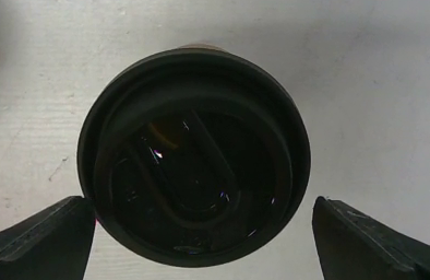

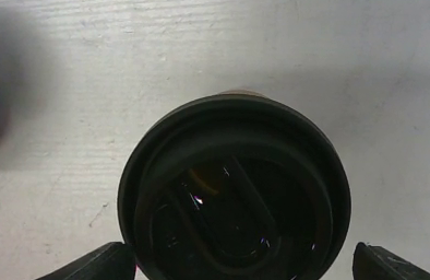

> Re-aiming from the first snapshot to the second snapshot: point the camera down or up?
Up
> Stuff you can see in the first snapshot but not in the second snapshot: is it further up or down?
Down
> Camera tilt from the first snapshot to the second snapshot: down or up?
Up
